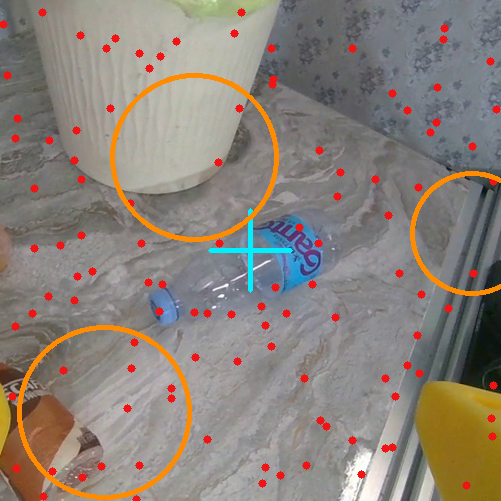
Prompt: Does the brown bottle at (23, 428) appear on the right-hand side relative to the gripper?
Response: No

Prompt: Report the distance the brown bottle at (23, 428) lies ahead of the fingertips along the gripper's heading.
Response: Approximately 11.7cm

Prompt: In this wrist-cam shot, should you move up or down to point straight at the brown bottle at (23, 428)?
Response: Down

